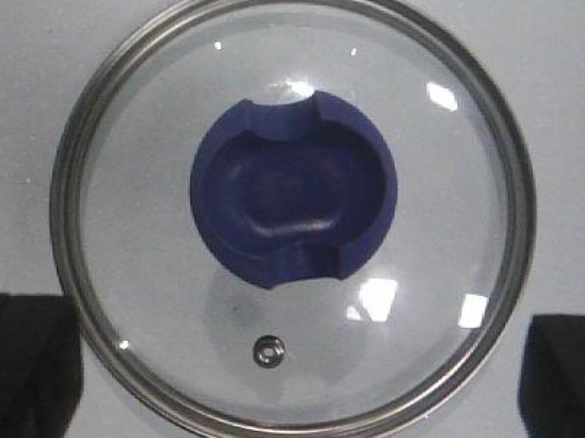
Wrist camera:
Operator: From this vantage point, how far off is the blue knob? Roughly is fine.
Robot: around 21 cm
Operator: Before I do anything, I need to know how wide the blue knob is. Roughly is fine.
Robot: around 6 cm
